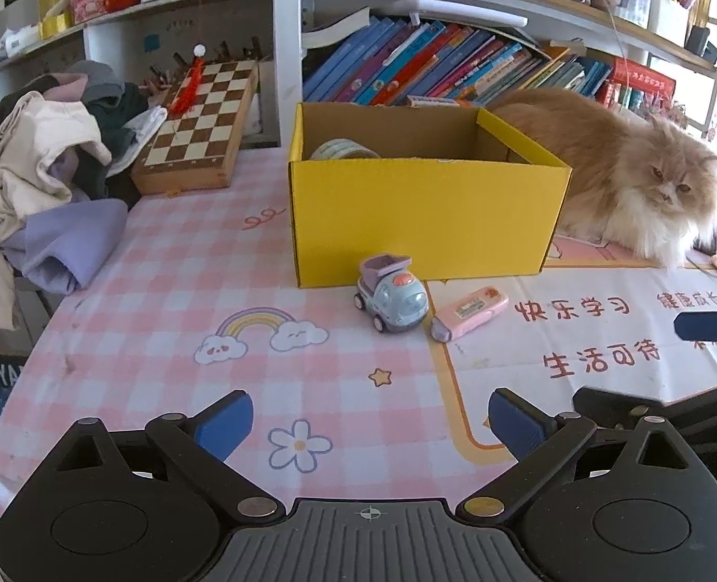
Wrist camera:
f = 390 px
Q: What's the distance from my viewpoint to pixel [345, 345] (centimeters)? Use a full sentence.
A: The distance from the camera to pixel [345, 345] is 28.8 centimeters.
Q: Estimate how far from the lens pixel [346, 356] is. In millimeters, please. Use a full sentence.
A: The range from the camera to pixel [346, 356] is 279 millimeters.
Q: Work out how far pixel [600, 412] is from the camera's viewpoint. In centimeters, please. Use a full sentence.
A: Pixel [600, 412] appears at a camera distance of 14.0 centimeters.
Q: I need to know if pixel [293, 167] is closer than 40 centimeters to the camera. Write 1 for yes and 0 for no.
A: 1
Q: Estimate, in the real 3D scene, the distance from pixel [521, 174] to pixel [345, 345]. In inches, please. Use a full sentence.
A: The straight-line distance between pixel [521, 174] and pixel [345, 345] is 7.7 inches.
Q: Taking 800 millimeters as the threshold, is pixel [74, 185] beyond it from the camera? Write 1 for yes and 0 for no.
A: 0
